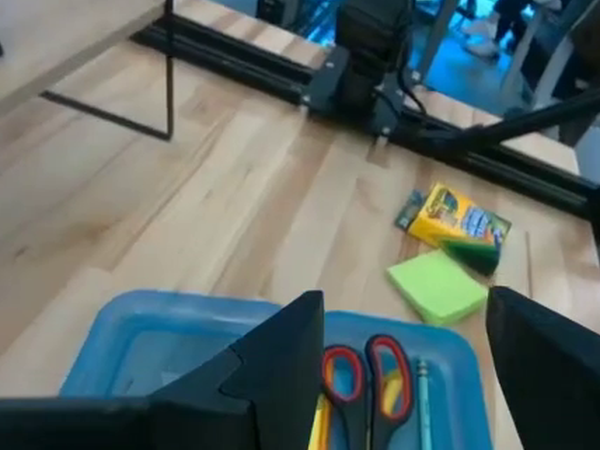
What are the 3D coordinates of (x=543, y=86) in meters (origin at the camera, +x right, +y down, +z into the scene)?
(0.938, -0.538, 1.642)

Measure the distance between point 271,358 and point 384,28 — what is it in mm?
490

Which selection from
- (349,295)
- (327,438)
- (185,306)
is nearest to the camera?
(327,438)

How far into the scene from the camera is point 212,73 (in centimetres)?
61.8

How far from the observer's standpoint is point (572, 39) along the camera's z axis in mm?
1509

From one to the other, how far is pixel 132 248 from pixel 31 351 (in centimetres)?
10.6

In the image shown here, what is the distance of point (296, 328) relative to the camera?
0.272 ft

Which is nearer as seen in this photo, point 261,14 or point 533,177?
point 533,177

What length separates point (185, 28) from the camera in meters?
0.647

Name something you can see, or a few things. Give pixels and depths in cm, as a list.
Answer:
- pale green pen [424,411]: 34.6 cm

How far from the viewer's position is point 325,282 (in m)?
0.423

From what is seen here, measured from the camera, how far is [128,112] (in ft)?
1.729

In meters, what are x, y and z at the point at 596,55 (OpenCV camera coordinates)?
(1.021, -0.589, 1.438)

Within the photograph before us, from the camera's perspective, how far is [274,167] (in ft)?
1.697

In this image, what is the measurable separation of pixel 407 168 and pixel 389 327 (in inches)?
10.54

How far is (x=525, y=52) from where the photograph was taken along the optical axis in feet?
5.844

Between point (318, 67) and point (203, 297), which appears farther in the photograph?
point (318, 67)

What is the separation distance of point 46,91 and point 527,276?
0.558 metres
